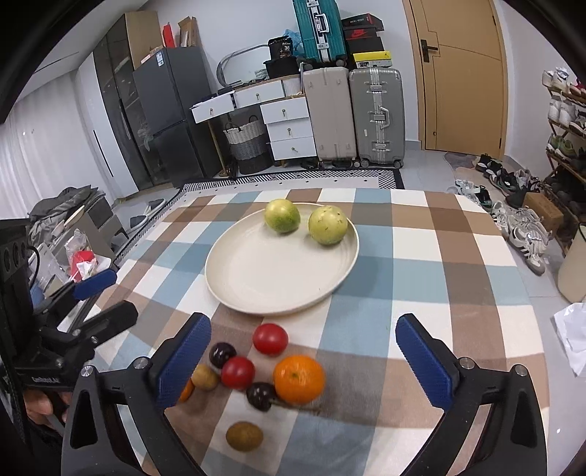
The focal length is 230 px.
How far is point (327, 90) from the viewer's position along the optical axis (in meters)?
1.180

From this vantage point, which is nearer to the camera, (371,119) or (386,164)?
(371,119)

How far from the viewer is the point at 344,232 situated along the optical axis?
0.274 metres

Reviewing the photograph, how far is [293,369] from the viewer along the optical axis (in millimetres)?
153

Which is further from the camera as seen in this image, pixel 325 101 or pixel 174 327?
pixel 325 101

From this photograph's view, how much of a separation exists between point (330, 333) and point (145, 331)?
0.246 m

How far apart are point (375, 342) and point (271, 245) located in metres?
0.194

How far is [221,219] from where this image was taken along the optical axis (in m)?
0.407

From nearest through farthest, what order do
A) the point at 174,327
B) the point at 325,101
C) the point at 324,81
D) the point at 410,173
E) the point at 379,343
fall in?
the point at 379,343 → the point at 174,327 → the point at 324,81 → the point at 325,101 → the point at 410,173

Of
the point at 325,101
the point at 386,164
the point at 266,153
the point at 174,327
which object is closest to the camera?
the point at 174,327

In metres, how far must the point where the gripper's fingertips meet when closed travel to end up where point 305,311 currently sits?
0.104

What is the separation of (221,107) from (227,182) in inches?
25.37

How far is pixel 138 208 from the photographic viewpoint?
2.006m

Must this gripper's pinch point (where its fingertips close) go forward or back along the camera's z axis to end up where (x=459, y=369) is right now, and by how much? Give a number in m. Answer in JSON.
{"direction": "back", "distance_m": 0.070}

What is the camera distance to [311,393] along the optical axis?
14.5 cm

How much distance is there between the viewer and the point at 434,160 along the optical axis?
1470mm

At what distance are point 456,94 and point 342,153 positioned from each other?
4.043ft

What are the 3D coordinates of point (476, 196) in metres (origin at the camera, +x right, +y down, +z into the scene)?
(0.884, -0.293, 0.877)

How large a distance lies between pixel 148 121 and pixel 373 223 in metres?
2.365

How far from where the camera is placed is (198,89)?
4.892 ft

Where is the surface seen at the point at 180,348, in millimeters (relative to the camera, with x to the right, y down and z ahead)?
(-51, 39, 76)

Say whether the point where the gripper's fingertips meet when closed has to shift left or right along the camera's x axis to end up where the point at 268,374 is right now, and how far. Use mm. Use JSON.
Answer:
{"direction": "left", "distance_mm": 34}

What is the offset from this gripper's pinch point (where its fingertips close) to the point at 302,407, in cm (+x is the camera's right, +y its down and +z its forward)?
(-0.2, 9.2, 2.7)

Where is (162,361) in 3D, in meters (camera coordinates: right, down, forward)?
(-0.053, 0.040, 0.065)

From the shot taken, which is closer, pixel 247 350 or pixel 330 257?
pixel 247 350

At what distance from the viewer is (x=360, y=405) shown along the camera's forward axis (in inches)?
5.88

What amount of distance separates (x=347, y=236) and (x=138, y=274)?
0.372 m
